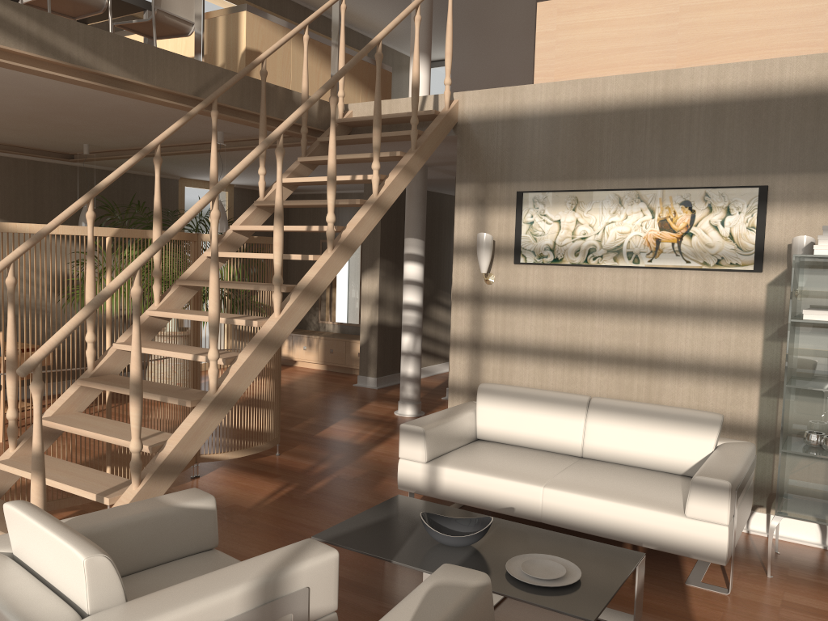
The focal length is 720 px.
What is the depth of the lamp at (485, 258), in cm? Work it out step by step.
Edge pixels: (485, 232), (486, 284)
True size ~ 35.3 cm
Apparent size = sqrt((486 - 485)**2 + (284 - 232)**2) = 52 px
Depth = focal length * true size / apparent size = 720 * 35.3 / 52 = 488.8 cm
